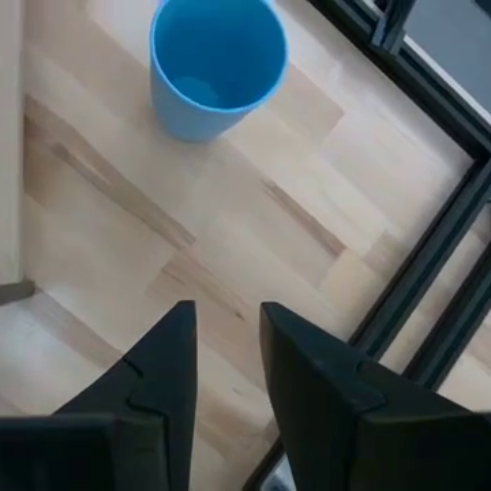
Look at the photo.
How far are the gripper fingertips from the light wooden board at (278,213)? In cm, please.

25.1 centimetres

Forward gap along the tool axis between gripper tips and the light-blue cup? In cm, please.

23.3 centimetres

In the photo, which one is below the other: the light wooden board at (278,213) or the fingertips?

the fingertips

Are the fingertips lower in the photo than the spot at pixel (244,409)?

no

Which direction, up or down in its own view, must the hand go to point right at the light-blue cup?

up

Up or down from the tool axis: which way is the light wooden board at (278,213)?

down

